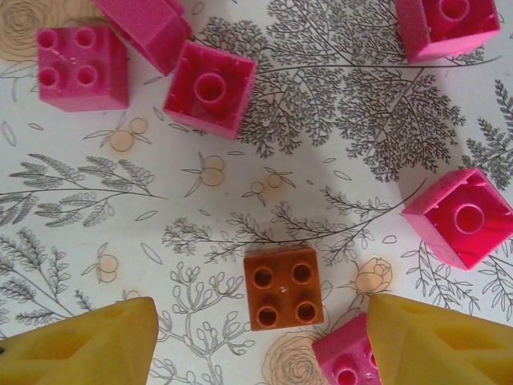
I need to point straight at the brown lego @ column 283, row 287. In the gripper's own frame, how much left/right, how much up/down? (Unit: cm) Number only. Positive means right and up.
[+0.9, -2.1]

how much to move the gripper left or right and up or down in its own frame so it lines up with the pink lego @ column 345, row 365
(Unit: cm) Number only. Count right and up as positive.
[+3.5, -4.9]

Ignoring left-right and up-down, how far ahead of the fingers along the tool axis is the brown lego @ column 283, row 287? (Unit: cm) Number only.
3.3

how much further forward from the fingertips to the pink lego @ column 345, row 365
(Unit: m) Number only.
0.018

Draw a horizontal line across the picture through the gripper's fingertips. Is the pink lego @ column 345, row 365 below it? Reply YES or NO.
YES

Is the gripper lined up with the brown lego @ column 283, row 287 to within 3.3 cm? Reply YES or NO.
YES

